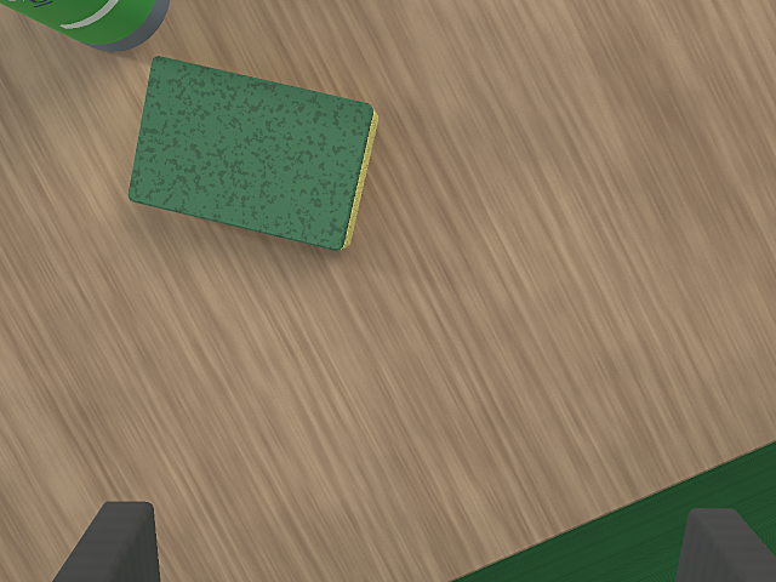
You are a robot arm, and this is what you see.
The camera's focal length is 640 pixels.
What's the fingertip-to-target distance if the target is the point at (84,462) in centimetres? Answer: Roughly 31.6 cm
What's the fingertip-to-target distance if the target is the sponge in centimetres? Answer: Roughly 23.9 cm
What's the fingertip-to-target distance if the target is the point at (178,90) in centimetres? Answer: Roughly 26.8 cm
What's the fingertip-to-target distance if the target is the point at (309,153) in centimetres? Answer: Roughly 23.0 cm
